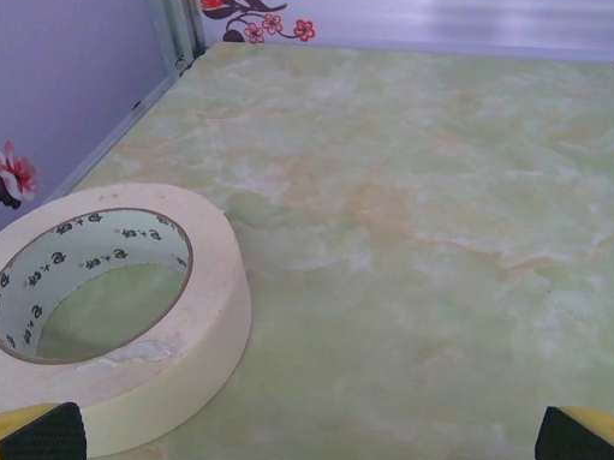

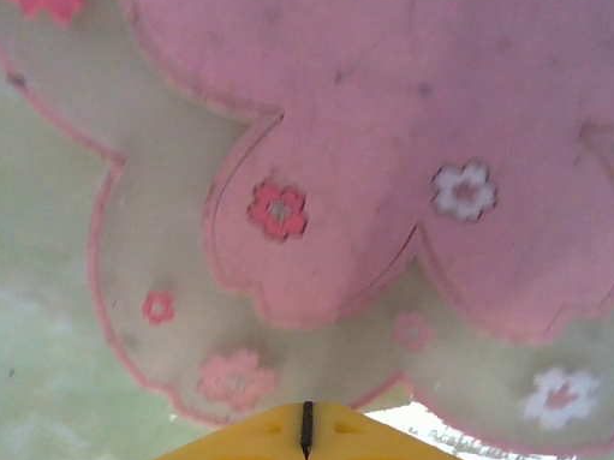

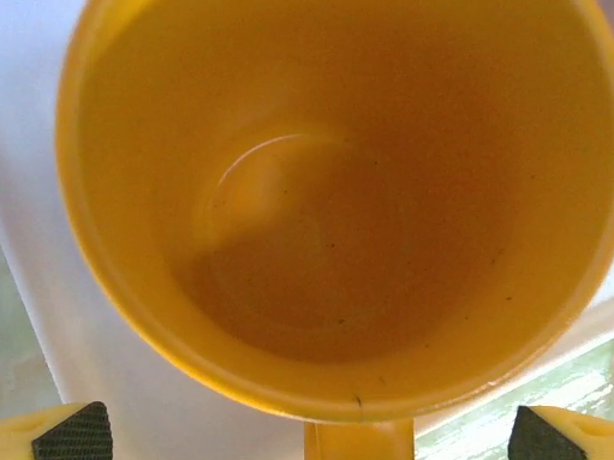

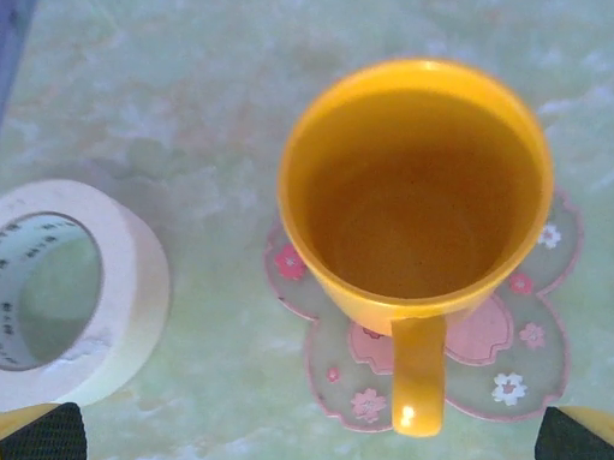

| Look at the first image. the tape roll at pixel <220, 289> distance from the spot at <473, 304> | 11.0 cm |
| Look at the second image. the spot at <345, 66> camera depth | 7.7 cm |
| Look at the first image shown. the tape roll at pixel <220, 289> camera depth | 17.6 cm |
